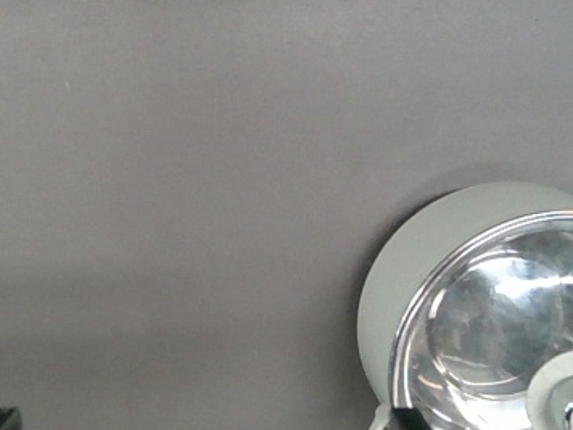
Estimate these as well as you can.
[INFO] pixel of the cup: not in frame
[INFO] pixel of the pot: (x=552, y=371)
